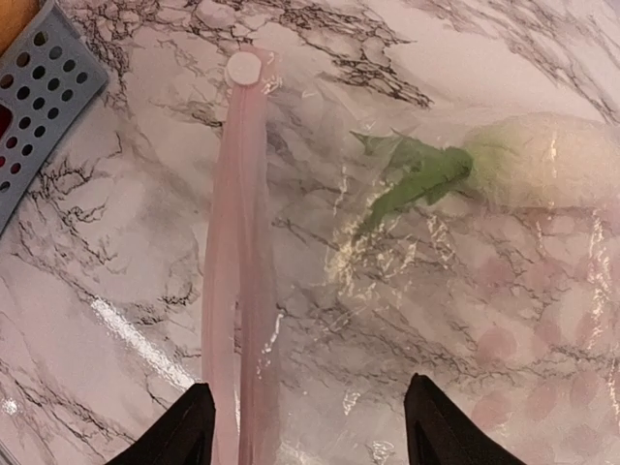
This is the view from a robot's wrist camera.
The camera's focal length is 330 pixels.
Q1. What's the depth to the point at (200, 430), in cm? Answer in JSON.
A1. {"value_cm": 7.9}

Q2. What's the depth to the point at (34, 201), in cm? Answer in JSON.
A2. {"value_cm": 18.0}

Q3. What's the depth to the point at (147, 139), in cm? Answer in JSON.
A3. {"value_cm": 18.4}

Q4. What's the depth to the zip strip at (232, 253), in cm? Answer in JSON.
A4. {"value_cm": 17.2}

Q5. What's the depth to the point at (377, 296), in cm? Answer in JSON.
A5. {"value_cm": 16.7}

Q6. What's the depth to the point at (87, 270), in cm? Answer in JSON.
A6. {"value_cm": 17.2}

